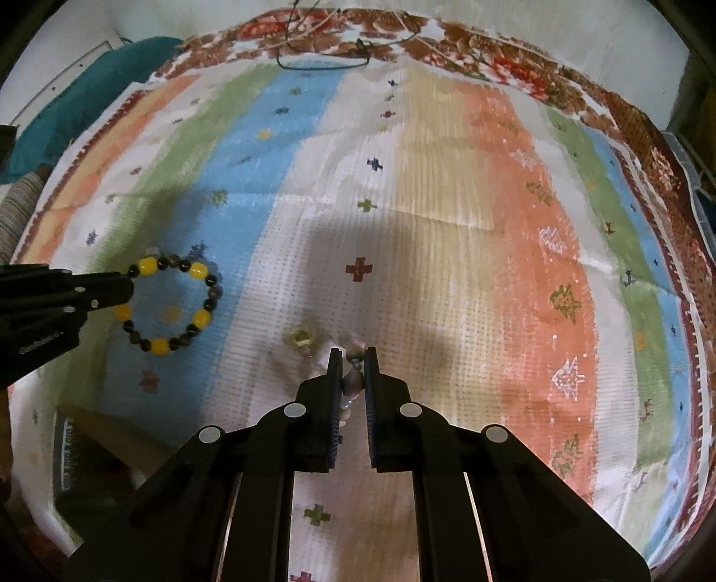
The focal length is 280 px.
### Which is the far one, the spot at pixel (382, 405) or the spot at pixel (265, 335)?
The spot at pixel (265, 335)

### Where along the depth axis is the spot at pixel (165, 436), counting from the camera?
5.6 inches

### please estimate depth for the spot at pixel (375, 368)
4.1 inches

### Of the spot at pixel (243, 85) and the spot at pixel (472, 178), which one is farther from the camera?
The spot at pixel (243, 85)

